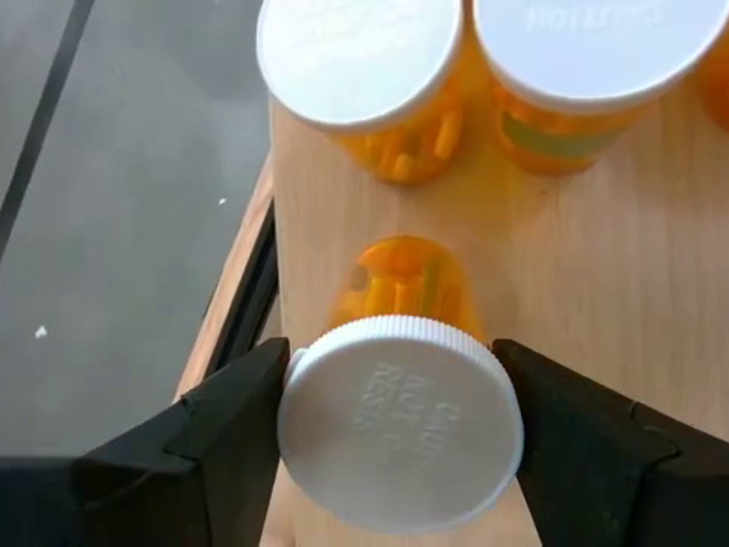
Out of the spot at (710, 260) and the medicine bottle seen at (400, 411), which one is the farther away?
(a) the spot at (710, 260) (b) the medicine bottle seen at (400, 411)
a
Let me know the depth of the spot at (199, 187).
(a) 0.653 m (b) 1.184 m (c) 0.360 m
b
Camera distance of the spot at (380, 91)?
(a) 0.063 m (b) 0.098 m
b
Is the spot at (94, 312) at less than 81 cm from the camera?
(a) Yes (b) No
b
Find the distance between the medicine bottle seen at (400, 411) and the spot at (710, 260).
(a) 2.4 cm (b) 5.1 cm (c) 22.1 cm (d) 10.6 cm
d
